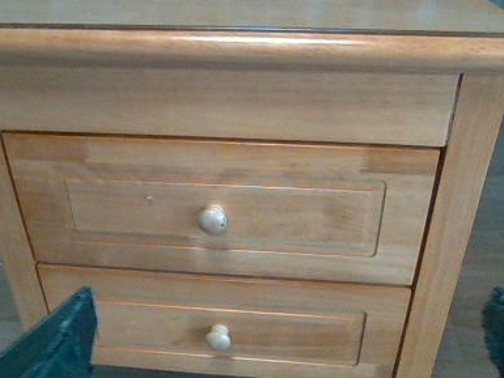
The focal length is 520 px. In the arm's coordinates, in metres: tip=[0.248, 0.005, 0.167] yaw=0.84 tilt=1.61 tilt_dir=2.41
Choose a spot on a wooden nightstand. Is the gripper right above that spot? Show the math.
Wooden nightstand: at (224, 59)
Going straight down, the gripper lands: below the image
Offset right in the image ~ -0.018 m
Offset up in the image ~ 0.303 m
Image right, in the arm's axes = (cos(yaw), sin(yaw)) = (cos(0.84), sin(0.84)) = (0.667, 0.745)
Image up, in the arm's axes = (-sin(yaw), cos(yaw)) = (-0.745, 0.667)
Move = offset right * image right + offset up * image up = -0.018 * (0.667, 0.745) + 0.303 * (-0.745, 0.667) = (-0.238, 0.189) m
Goal = tip + move = (0.248, 0.005) + (-0.238, 0.189) = (0.010, 0.194) m
Distance to move = sqrt((-0.238)**2 + 0.189**2) = 0.304 m
Lined up (within 0.02 m)? 0.304 >= 0.02, so no
